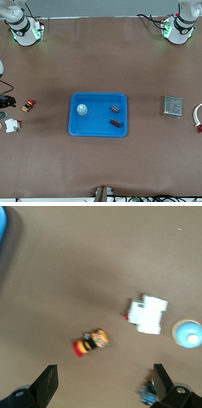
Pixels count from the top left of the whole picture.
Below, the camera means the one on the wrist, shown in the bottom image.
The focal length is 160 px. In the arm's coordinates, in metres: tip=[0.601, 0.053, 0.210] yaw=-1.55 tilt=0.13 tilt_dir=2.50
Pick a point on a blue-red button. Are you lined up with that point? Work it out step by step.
Blue-red button: pixel (149, 395)
Spot straight below the gripper: (118, 313)
Gap right in the image ≈ 0.073 m
Gap up in the image ≈ -0.188 m
Image right, in the arm's axes = (cos(yaw), sin(yaw)) = (cos(-1.55), sin(-1.55)) = (0.021, -1.000)
Image up, in the arm's axes = (-sin(yaw), cos(yaw)) = (1.000, 0.021)
Move = gap right × image right + gap up × image up = 0.073 × (0.021, -1.000) + (-0.188) × (1.000, 0.021) = (-0.186, -0.077) m
Target = tip + move = (0.601, 0.053) + (-0.186, -0.077) = (0.415, -0.024) m
Length of the move = √((-0.186)² + (-0.077)²) = 0.201 m
Lined up (within 0.02 m)? 0.201 ≥ 0.02, so no
